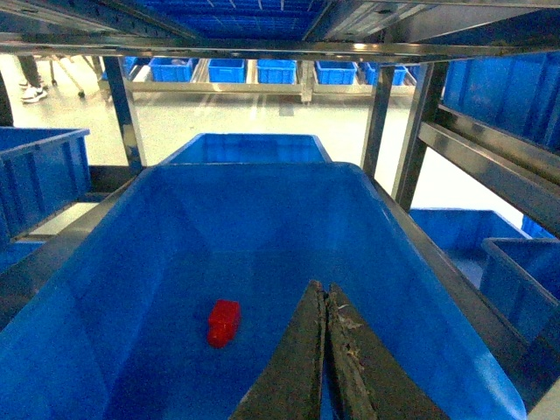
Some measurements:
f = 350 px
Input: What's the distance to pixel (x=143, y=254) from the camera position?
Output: approx. 46.0 centimeters
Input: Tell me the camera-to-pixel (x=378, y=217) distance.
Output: approx. 41.7 centimeters
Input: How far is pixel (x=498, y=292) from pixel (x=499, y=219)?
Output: approx. 58.5 centimeters
